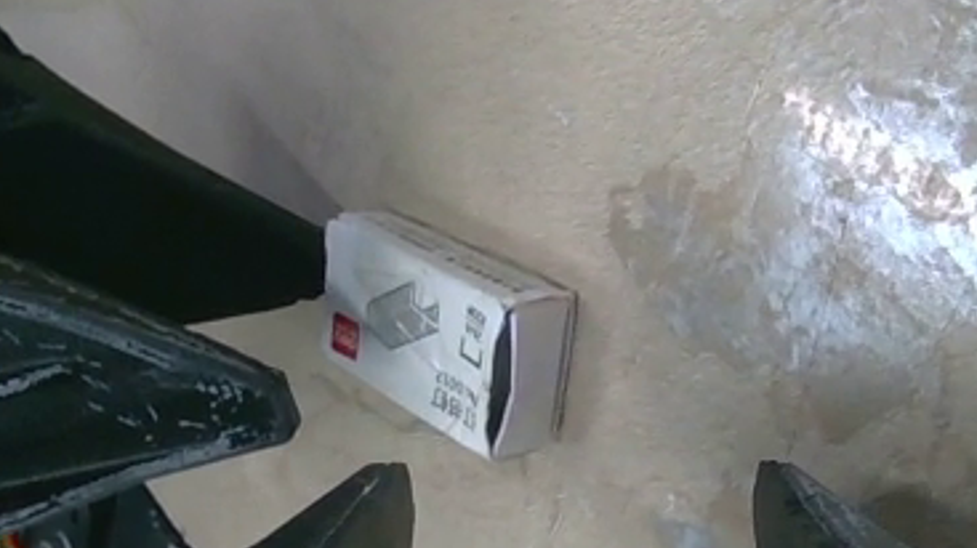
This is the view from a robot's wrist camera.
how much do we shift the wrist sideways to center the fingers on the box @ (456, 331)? 2.2 cm left
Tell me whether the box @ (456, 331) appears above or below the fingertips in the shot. above
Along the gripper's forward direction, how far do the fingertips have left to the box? approximately 4.2 cm
